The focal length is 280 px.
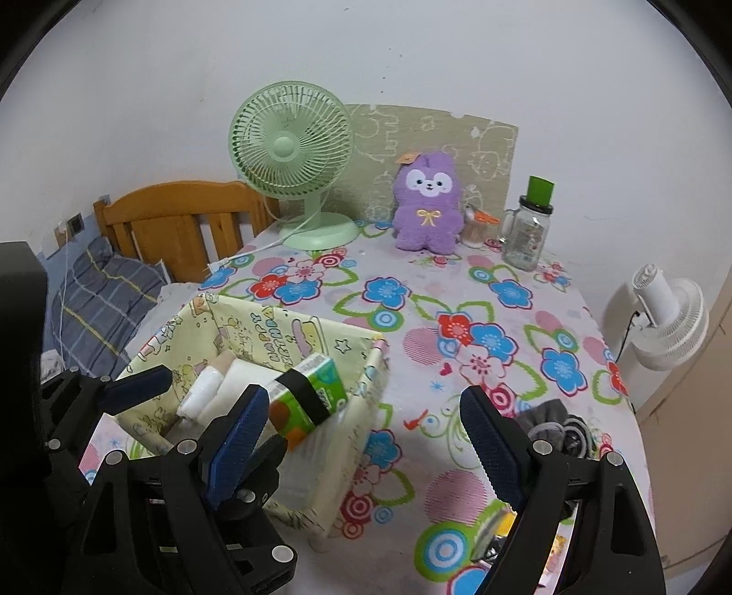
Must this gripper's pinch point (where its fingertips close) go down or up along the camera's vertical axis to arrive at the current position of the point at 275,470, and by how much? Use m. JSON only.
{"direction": "down", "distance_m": 0.033}

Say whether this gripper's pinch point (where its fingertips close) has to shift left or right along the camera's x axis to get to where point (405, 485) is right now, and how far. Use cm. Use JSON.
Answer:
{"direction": "right", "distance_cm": 3.5}

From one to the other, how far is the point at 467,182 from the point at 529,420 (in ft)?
1.719

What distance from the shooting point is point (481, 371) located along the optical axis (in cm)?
30.9

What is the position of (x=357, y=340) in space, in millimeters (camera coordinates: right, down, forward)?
(-5, 22, 225)

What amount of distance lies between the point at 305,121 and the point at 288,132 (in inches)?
1.23

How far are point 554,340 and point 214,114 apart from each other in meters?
0.901

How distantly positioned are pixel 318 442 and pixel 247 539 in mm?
165

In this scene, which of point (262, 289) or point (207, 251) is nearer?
point (262, 289)

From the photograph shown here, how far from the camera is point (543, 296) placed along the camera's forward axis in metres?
0.433

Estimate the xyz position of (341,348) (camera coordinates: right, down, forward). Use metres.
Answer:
(-0.018, 0.029, 0.234)

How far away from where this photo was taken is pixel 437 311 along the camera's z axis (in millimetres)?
395

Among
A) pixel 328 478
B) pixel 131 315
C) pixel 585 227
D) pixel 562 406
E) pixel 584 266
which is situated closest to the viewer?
pixel 328 478

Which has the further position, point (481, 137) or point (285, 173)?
point (481, 137)

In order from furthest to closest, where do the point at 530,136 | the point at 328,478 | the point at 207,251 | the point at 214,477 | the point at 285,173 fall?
1. the point at 207,251
2. the point at 530,136
3. the point at 285,173
4. the point at 328,478
5. the point at 214,477

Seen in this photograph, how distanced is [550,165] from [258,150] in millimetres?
605

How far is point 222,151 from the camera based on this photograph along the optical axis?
597mm

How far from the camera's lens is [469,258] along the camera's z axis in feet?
1.728

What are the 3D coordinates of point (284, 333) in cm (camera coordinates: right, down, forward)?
(-7.1, 1.8, 24.6)

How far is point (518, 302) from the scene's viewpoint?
417mm

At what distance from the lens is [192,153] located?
1.982 ft

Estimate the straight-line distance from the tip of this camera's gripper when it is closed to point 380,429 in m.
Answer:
0.150

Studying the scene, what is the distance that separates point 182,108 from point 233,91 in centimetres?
19.4

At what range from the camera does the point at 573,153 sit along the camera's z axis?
43.0cm

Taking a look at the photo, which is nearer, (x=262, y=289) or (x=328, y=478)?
(x=328, y=478)

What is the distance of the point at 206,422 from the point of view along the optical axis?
0.723 feet

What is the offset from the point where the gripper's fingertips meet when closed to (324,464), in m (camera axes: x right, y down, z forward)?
(-0.023, 0.047, 0.010)
